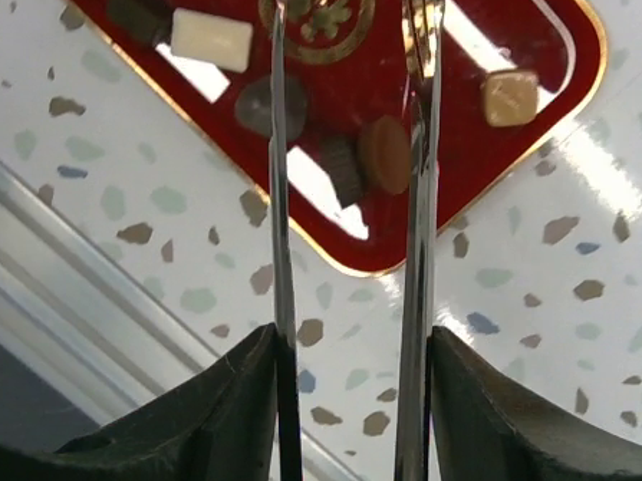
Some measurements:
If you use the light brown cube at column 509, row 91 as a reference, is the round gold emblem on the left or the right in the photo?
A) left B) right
A
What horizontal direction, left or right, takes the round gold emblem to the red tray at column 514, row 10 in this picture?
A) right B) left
A
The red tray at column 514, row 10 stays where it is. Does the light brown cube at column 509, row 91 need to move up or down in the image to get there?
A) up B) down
A
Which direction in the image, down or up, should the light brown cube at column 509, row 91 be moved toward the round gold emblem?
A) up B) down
A
